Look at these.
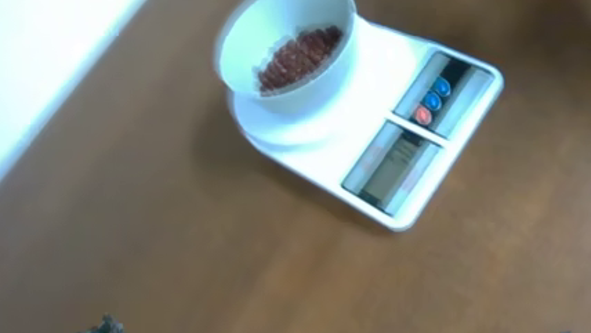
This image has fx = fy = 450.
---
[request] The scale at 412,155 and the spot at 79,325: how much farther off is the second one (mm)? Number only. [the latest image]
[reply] 91
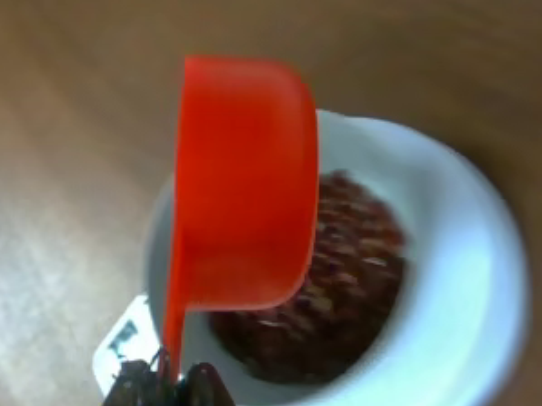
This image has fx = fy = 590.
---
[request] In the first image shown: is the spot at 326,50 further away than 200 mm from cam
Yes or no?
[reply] Yes
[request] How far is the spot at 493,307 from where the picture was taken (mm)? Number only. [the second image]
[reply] 241
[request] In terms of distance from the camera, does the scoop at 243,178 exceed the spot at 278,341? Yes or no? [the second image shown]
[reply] No
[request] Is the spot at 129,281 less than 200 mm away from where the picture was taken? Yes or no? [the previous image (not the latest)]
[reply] No
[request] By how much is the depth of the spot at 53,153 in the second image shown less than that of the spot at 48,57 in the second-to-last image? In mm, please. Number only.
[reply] 157
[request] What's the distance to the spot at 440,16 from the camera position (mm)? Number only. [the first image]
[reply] 417
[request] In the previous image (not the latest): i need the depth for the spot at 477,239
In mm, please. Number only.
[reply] 304
